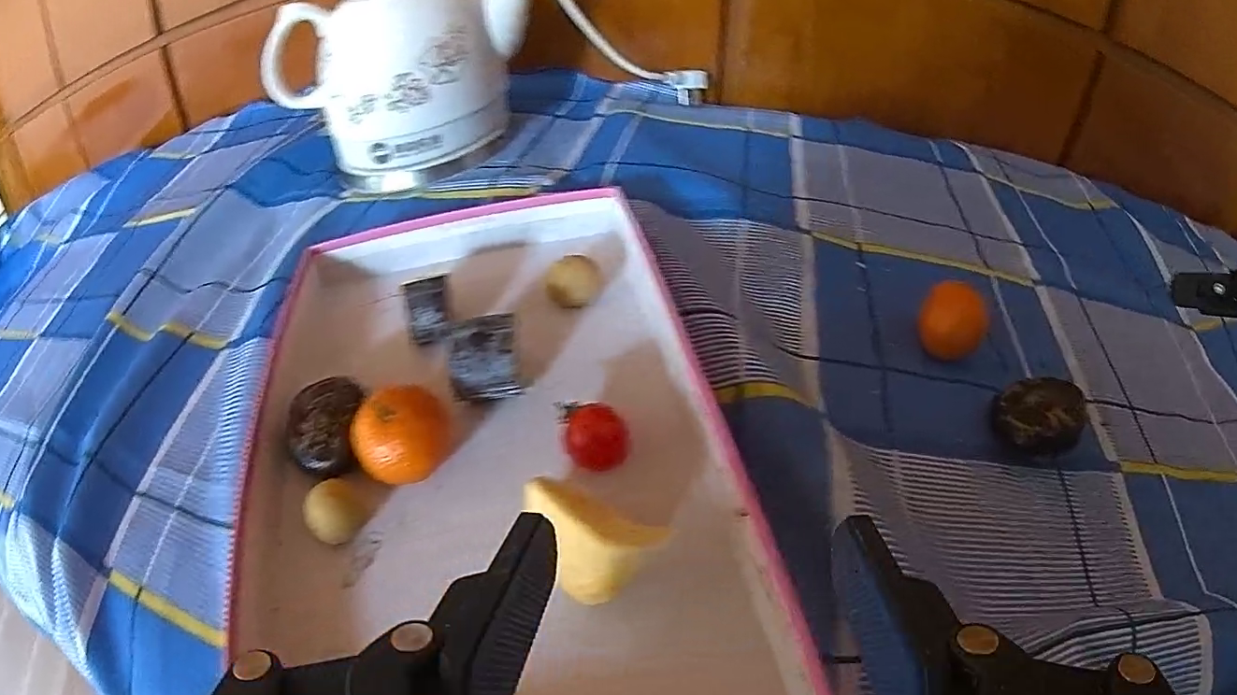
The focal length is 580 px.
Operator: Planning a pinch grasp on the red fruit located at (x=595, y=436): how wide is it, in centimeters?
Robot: 2.5 cm
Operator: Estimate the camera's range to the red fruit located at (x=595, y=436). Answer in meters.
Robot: 0.209 m
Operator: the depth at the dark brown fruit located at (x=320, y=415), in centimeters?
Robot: 20.1 cm
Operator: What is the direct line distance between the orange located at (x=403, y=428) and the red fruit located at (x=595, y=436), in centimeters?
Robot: 7.2 cm
